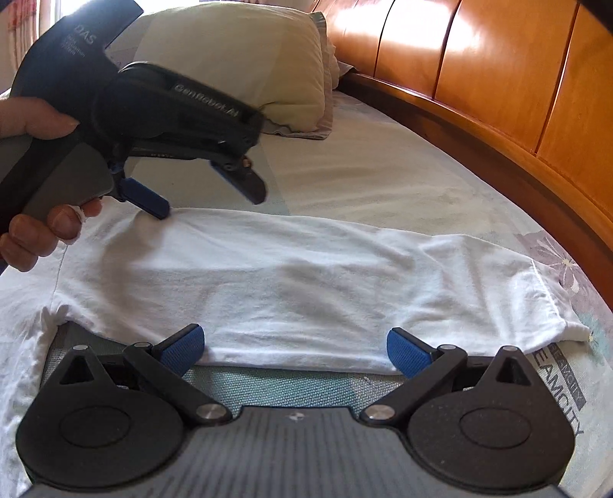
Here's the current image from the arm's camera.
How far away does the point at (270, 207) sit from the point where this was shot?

10.1 in

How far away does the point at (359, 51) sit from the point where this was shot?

26.5 in

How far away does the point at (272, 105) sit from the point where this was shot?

15.3 in

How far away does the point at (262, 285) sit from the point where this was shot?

7.0 in

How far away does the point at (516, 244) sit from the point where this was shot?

9.2 in

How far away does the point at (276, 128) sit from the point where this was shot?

16.0 in

